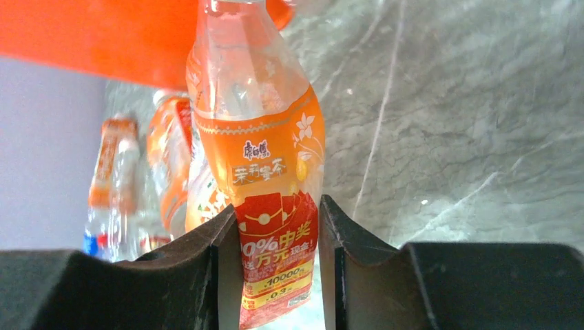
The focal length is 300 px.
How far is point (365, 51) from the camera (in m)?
0.24
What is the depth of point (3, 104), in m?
0.60
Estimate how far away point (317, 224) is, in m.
0.13
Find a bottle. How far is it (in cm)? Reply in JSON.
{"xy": [256, 111], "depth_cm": 10.9}
